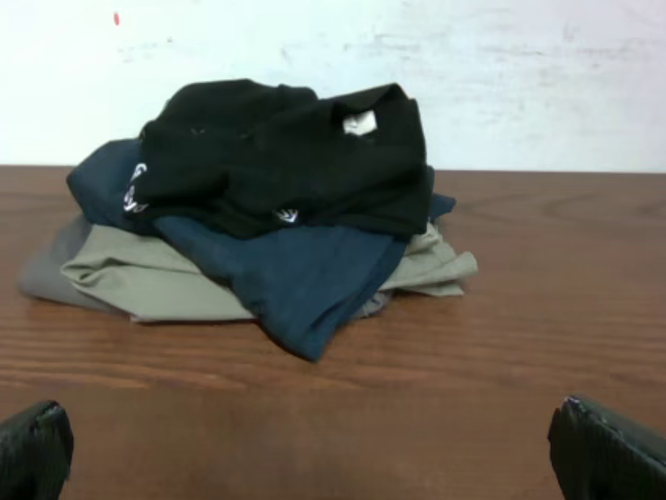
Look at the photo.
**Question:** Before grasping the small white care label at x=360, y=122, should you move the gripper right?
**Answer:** Yes

